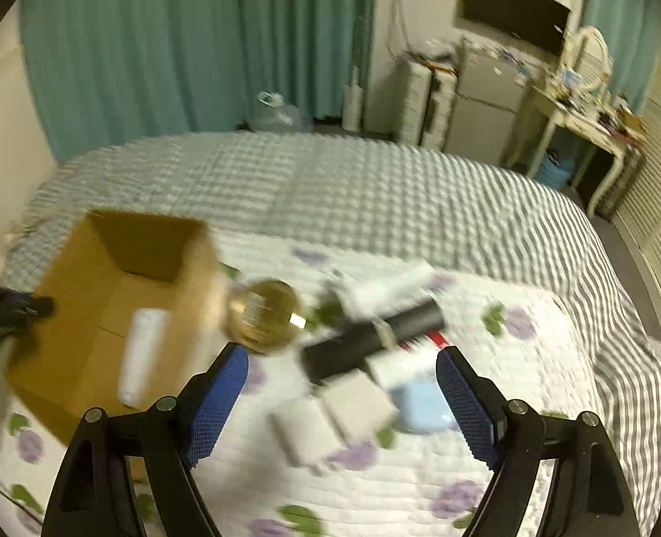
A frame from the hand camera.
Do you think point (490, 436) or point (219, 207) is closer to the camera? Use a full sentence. When point (490, 436) and point (219, 207) are compared by distance to the camera, the closer is point (490, 436).
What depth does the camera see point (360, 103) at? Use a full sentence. From where the picture was taken, point (360, 103) is about 194.5 cm away.
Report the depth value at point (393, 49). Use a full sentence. Measured from the camera, point (393, 49) is 151.7 cm away.
